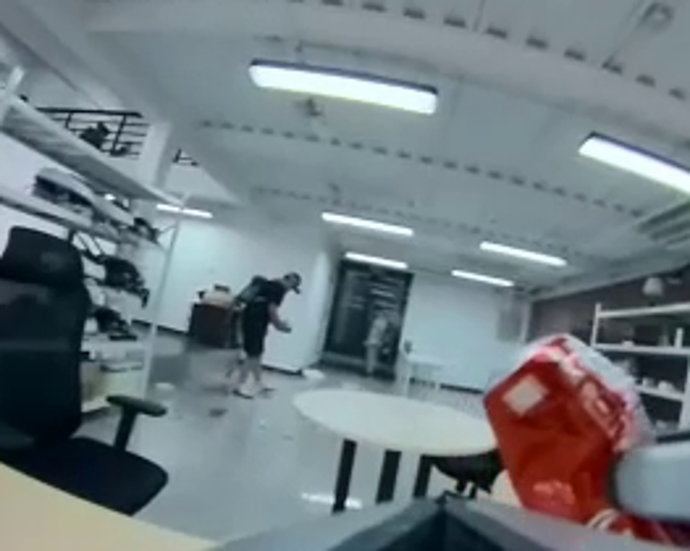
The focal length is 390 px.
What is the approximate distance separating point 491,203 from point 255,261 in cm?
311.5

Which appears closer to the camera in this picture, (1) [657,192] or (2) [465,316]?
(1) [657,192]

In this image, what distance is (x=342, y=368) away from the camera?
5548 mm

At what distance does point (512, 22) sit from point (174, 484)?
314.7 centimetres

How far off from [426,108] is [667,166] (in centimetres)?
153.8

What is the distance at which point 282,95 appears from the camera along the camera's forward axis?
3.190 meters

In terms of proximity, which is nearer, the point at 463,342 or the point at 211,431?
the point at 211,431

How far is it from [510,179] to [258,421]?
332.2cm

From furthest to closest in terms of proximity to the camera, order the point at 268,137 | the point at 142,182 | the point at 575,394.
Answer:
the point at 268,137
the point at 142,182
the point at 575,394

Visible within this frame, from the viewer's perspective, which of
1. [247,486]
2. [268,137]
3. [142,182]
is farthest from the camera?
[268,137]

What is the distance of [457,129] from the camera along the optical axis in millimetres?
3025

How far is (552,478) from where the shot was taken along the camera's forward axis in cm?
14.4

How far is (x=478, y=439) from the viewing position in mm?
1437

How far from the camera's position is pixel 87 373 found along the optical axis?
2560 mm

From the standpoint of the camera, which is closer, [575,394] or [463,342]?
[575,394]

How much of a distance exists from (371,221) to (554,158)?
2.393 metres

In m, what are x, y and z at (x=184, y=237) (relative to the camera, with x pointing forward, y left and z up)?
(5.401, 2.199, 0.529)

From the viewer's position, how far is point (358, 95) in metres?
2.268

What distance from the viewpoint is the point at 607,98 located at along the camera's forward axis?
180.2 centimetres

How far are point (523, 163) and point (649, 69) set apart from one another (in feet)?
5.238

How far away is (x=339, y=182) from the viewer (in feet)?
15.709

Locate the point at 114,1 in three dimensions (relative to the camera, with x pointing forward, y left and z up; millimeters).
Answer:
(2219, 1571, 1780)

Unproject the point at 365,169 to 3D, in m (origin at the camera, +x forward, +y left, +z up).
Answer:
(4.205, -0.207, 1.147)
